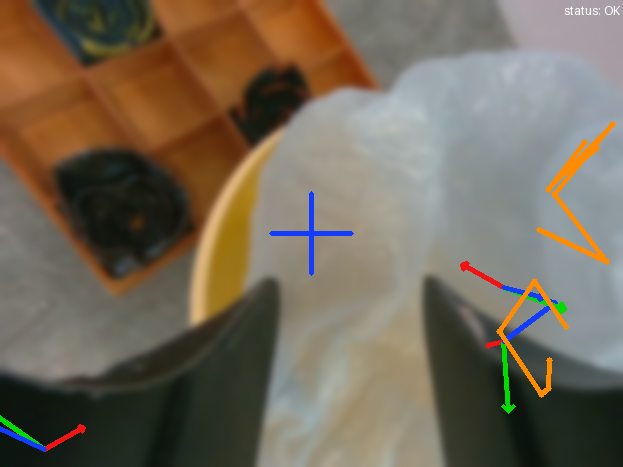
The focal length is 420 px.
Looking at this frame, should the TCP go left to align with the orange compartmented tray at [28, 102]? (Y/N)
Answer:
Y
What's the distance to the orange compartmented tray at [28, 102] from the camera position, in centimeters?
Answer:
34.7 centimeters
